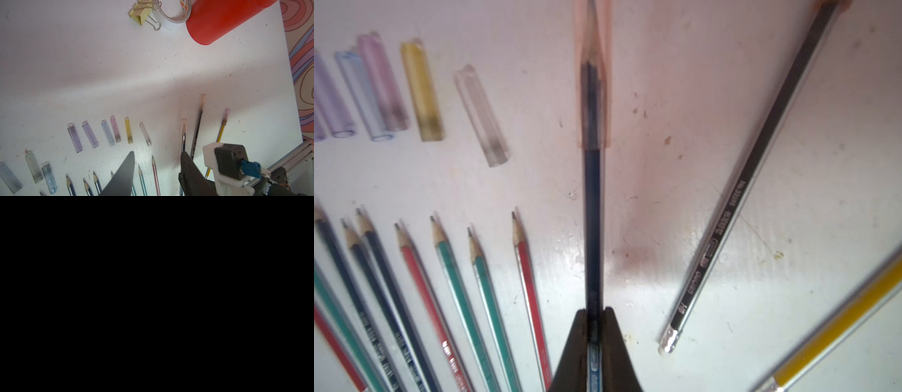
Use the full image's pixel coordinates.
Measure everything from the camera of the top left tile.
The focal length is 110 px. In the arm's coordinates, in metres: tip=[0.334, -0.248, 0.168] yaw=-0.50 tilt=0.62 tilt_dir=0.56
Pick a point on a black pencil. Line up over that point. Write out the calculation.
Black pencil: at (196, 132)
Spot straight below the gripper: (134, 125)
Gap right in the picture ≈ 0.157 m
Gap up in the picture ≈ -0.026 m
Picture right, in the arm's axes = (cos(yaw), sin(yaw)) = (cos(-0.50), sin(-0.50)) = (0.878, -0.479)
Picture up, in the arm's axes = (-sin(yaw), cos(yaw)) = (0.479, 0.878)
Move = gap right × picture right + gap up × picture up = 0.157 × (0.878, -0.479) + (-0.026) × (0.479, 0.878) = (0.125, -0.098) m
New position = tip + move = (0.334, -0.248) + (0.125, -0.098) = (0.459, -0.346) m
Length of the move = √(0.125² + (-0.098)²) = 0.159 m
Lined up already (within 0.02 m)? 0.159 ≥ 0.02, so no
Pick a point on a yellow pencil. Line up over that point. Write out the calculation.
Yellow pencil: at (221, 134)
Spot straight below the gripper: (134, 125)
Gap right in the picture ≈ 0.241 m
Gap up in the picture ≈ -0.038 m
Picture right, in the arm's axes = (cos(yaw), sin(yaw)) = (cos(-0.50), sin(-0.50)) = (0.878, -0.479)
Picture up, in the arm's axes = (-sin(yaw), cos(yaw)) = (0.479, 0.878)
Move = gap right × picture right + gap up × picture up = 0.241 × (0.878, -0.479) + (-0.038) × (0.479, 0.878) = (0.193, -0.149) m
New position = tip + move = (0.334, -0.248) + (0.193, -0.149) = (0.527, -0.397) m
Length of the move = √(0.193² + (-0.149)²) = 0.244 m
Lined up already (within 0.02 m)? 0.244 ≥ 0.02, so no
